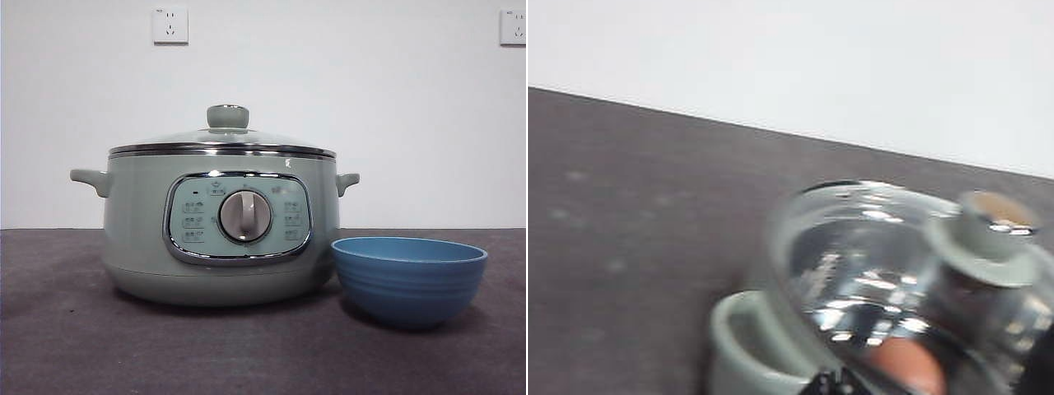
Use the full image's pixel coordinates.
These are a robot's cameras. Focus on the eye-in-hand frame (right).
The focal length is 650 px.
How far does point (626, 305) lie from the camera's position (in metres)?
0.500

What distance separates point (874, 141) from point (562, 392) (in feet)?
2.140

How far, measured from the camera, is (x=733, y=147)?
81.1cm

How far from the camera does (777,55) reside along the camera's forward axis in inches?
33.60

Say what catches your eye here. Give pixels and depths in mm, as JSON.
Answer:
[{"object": "brown egg", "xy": [909, 365], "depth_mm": 397}, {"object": "steamer", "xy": [796, 371], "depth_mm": 311}]

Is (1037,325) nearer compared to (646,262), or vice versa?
(1037,325)

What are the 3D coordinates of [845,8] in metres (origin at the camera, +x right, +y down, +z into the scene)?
(0.069, -0.235, 0.843)

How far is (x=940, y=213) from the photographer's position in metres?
0.474

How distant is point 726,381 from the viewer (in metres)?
0.370

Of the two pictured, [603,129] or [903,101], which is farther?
[903,101]

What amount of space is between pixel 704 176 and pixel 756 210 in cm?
7.4

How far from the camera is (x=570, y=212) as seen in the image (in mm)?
589

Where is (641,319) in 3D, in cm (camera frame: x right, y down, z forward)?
(-11.1, 9.1, 49.0)

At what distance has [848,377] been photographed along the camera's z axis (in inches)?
4.81

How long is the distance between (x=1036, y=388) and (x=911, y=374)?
0.103 meters

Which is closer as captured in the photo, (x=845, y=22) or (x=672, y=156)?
(x=672, y=156)

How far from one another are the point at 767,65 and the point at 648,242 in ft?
1.168

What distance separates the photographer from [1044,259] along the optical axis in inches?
17.95
